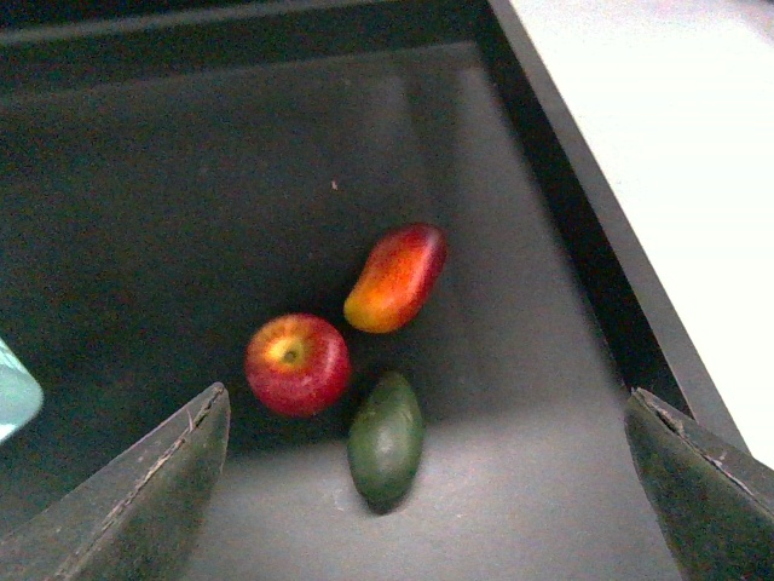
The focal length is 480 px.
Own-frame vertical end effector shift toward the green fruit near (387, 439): Down
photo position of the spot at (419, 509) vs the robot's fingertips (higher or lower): Lower
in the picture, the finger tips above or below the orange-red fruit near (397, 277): Below
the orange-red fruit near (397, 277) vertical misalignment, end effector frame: Down by 12.0 cm
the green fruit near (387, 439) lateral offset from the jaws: Left by 0.8 cm
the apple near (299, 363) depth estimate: 35.5 cm
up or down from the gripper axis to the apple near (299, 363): Down
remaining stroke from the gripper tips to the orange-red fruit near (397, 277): 28.2 cm
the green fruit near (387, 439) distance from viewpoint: 34.2 cm
